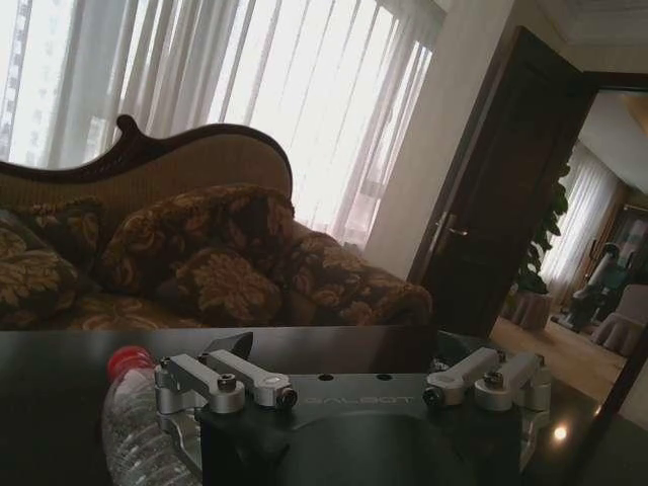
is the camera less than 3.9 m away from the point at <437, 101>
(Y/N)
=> Y
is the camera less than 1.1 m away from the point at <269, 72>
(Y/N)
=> N
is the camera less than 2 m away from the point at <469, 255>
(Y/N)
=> N
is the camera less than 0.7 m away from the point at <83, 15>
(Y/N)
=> N
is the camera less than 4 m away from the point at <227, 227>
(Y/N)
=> Y
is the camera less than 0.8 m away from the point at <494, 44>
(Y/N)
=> N
